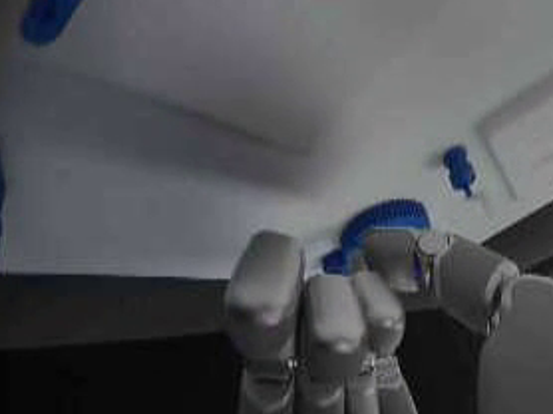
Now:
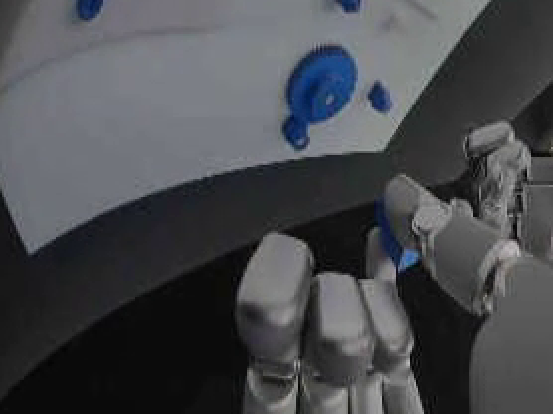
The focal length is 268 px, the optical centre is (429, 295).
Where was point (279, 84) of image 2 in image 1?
[338, 221]
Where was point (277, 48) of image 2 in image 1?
[354, 187]
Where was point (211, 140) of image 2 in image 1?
[235, 250]
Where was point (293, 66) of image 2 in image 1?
[361, 209]
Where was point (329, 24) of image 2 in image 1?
[422, 182]
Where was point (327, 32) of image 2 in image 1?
[415, 188]
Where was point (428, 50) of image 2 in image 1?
[492, 223]
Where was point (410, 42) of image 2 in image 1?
[482, 215]
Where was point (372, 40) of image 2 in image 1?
[452, 207]
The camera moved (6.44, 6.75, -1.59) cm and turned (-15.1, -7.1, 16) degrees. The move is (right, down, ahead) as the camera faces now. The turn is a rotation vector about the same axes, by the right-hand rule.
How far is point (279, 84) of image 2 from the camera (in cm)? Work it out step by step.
Match in image 1: (338, 221)
Lens distortion: too large to triangulate
Estimated depth ≈ 15.8 cm
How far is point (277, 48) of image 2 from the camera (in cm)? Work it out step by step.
Match in image 1: (354, 187)
Lens distortion: too large to triangulate
Estimated depth ≈ 13.3 cm
